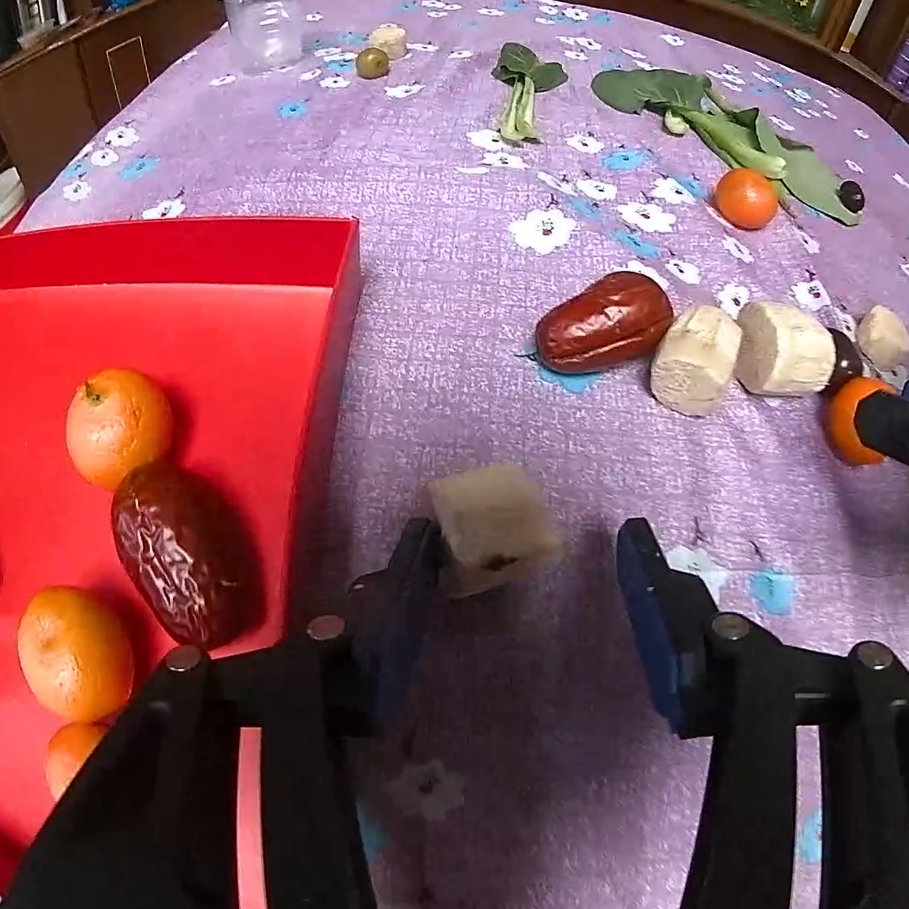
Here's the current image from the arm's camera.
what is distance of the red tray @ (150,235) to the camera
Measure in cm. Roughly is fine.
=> 14
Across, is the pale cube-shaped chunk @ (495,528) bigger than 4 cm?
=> No
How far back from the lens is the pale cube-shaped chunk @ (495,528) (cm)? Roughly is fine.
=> 11
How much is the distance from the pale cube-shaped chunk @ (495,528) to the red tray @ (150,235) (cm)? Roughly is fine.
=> 16
